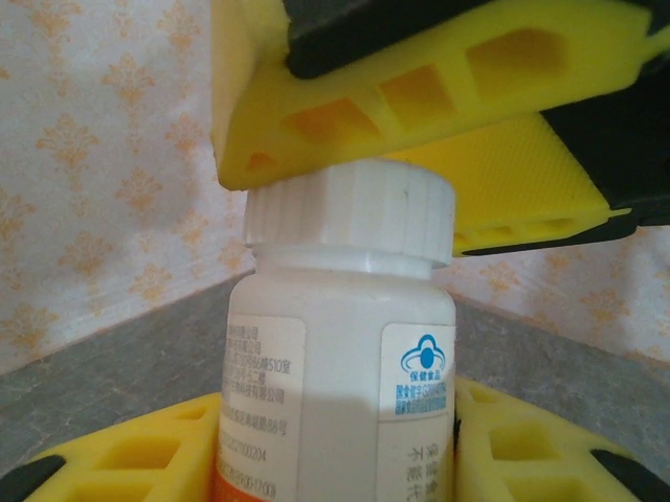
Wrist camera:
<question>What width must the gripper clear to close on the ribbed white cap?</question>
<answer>0.5 inches</answer>
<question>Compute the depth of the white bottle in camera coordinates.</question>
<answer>2.4 inches</answer>
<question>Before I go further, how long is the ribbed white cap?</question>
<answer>1.5 inches</answer>
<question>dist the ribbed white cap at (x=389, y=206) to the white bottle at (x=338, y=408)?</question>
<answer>1.3 inches</answer>
